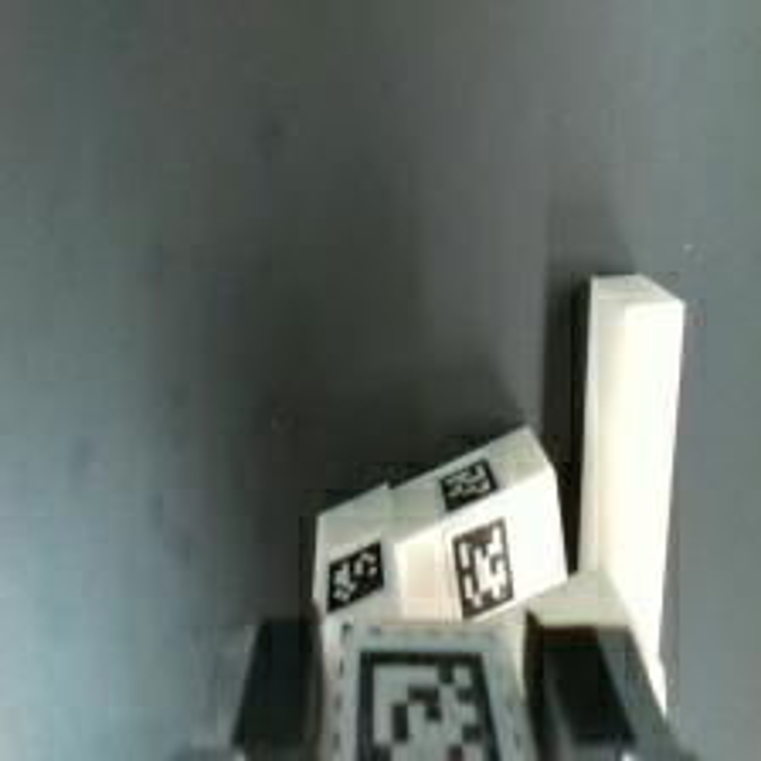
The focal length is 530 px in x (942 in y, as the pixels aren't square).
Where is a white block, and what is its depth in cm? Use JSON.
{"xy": [636, 327], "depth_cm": 19.1}
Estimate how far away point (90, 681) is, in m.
0.231
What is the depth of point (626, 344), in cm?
19.3
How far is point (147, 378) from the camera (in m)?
0.213
